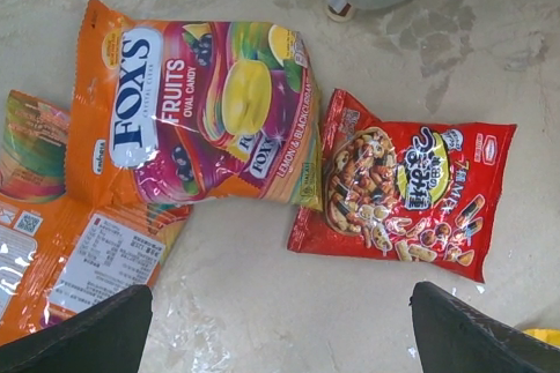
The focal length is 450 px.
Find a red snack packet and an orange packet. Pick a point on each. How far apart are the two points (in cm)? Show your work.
Red snack packet: at (411, 189), depth ≈ 30.1 cm
Orange packet: at (192, 112), depth ≈ 28.0 cm
Gap in the image plane ≈ 14.9 cm
Depth gap = 30.1 − 28.0 = 2.1 cm
Total distance = √(gap in the image plane² + depth gap²) = √(14.9² + 2.1²) = 15.0 cm
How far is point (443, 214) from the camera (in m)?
0.31
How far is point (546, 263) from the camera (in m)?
0.35
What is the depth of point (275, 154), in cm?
28.5
